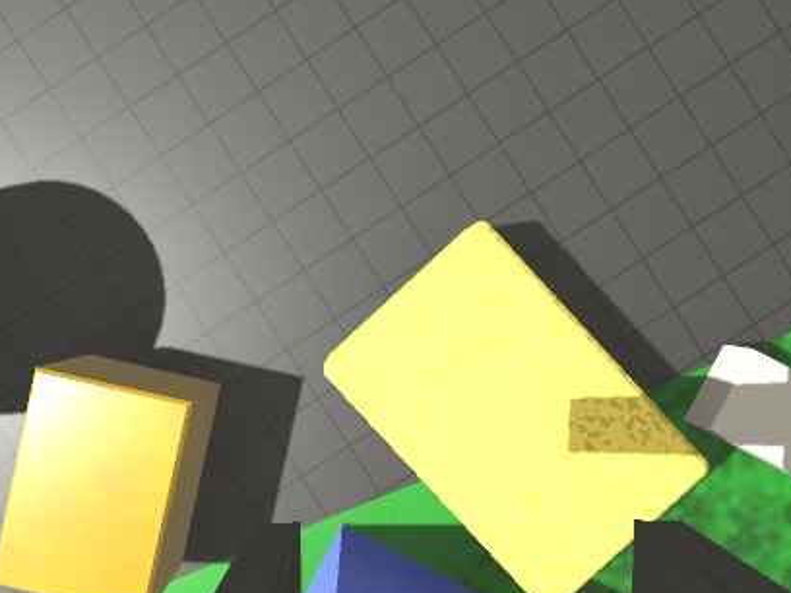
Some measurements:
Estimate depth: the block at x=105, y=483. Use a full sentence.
The distance from the camera to the block at x=105, y=483 comes out to 18.2 cm.

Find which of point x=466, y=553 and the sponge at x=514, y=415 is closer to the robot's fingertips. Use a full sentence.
The hand is nearer to either point x=466, y=553 or the sponge at x=514, y=415, and that one is the sponge at x=514, y=415.

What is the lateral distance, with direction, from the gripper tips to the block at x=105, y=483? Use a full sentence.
Compared with the fingertips, the block at x=105, y=483 sits off to the side by 9.5 cm left.

